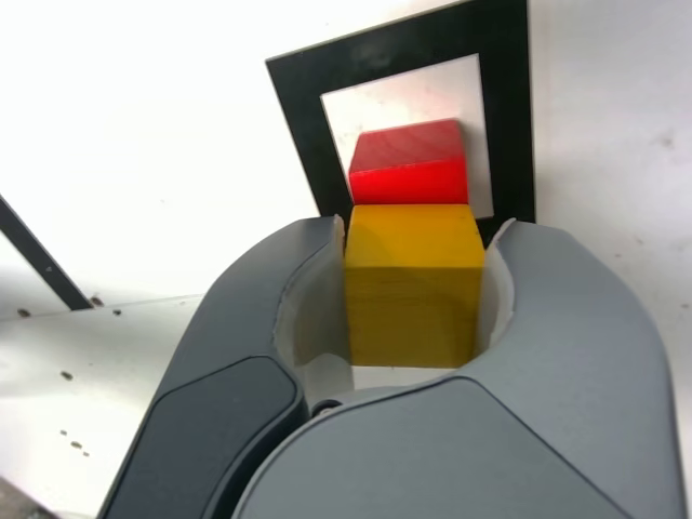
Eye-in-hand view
How far from the yellow cube at pixel 413,284 is the red cube at pixel 409,163? Round it. Use a full sentence.
The red cube at pixel 409,163 and the yellow cube at pixel 413,284 sit about 5cm from each other.

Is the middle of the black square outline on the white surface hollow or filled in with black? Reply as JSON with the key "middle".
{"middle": "hollow"}

What is the distance between the camera and the yellow cube at pixel 413,284? Round it. Use a full sentence.
The distance between the lens and the yellow cube at pixel 413,284 is 12cm.

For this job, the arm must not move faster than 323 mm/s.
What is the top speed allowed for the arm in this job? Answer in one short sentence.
The arm's top allowed speed is 323 mm/s.

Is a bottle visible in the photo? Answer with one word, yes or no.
No

What's the camera depth reading for the straight black tape strip at pixel 38,261? Round it. Use a full sentence.
The straight black tape strip at pixel 38,261 sits 25cm from the camera.

Give me the range from the camera to the spot at 346,142. Round it. Use a full sentence.
The picture puts the spot at 346,142 at a depth of 18cm.

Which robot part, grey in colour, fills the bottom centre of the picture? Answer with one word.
Gripper

